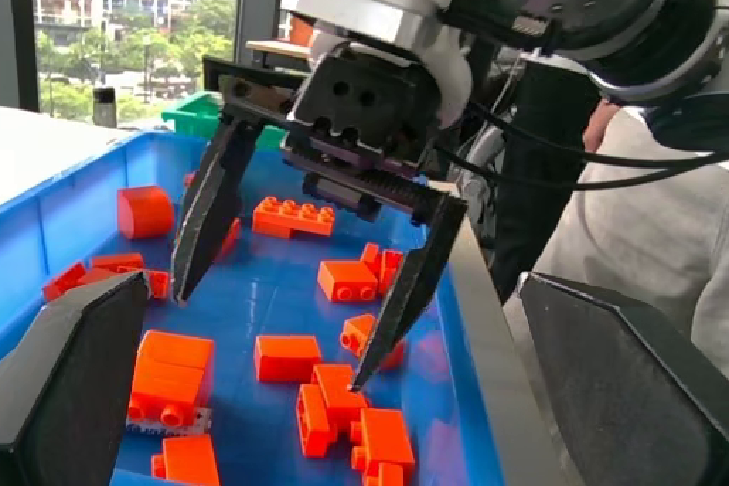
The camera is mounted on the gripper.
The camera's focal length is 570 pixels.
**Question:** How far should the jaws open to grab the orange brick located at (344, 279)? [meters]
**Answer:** About 0.04 m, judging by the image.

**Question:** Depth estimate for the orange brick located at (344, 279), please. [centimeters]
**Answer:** About 36 cm.

